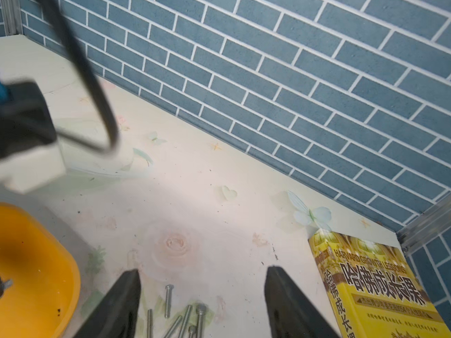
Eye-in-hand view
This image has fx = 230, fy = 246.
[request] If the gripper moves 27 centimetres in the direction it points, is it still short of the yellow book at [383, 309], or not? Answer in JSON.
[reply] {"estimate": false}
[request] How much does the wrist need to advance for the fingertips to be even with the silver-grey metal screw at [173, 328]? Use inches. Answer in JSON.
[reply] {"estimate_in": 3.8}
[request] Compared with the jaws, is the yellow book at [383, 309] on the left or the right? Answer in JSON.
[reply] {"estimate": "right"}
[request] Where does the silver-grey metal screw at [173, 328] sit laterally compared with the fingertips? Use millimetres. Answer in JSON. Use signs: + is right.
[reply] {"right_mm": -29}
